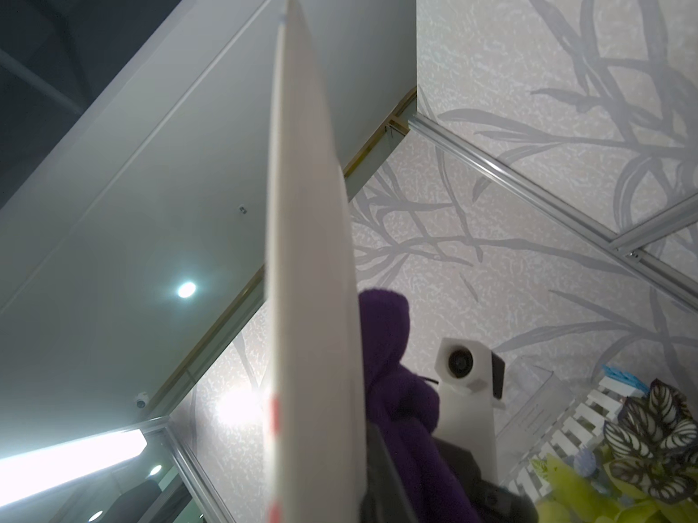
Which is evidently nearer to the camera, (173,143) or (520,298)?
(520,298)

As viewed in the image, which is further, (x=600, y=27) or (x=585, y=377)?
(x=585, y=377)

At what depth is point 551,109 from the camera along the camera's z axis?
53.6cm

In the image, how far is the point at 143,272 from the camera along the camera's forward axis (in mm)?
1822

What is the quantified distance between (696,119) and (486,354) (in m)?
0.47

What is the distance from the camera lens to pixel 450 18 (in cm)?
53.8

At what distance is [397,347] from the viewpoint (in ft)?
0.42

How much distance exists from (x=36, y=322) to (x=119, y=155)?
936 mm

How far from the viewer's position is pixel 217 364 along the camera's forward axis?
0.82 meters

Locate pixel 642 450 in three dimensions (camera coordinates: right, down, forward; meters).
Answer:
(0.389, 0.234, 0.403)

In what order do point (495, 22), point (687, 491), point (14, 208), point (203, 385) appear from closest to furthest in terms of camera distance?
point (687, 491)
point (495, 22)
point (203, 385)
point (14, 208)

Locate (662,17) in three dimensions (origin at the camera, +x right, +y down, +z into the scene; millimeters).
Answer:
(361, -262, 353)

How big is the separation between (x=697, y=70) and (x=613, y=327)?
1.490 ft

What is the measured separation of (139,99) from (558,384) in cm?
172.2

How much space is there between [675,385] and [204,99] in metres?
1.88

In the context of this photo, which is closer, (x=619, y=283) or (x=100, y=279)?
(x=619, y=283)

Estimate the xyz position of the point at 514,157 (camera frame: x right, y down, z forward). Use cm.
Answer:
(37.2, -21.9, 68.7)

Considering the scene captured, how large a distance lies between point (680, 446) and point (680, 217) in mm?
334

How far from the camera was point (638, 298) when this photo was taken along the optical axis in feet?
2.07

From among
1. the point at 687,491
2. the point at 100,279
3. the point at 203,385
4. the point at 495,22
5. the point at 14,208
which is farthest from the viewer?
the point at 100,279

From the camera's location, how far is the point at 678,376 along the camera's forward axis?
58.8cm

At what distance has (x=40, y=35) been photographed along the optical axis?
1.64m

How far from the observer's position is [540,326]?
66.6 cm
